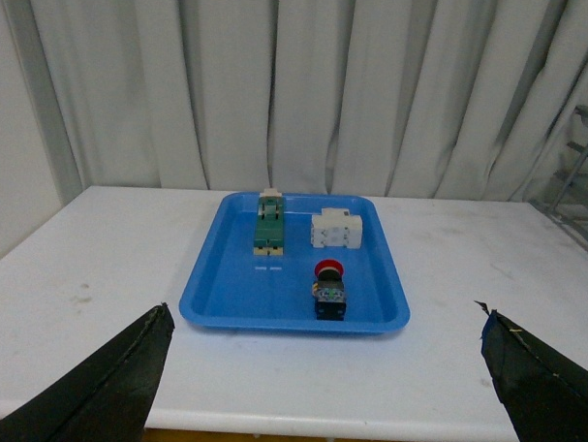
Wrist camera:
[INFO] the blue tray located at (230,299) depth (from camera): 0.487 meters
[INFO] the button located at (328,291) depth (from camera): 0.458 meters
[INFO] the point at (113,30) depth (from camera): 0.598 meters
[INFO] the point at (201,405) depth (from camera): 0.360 meters
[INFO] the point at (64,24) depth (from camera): 0.594 meters
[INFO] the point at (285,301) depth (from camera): 0.485 meters
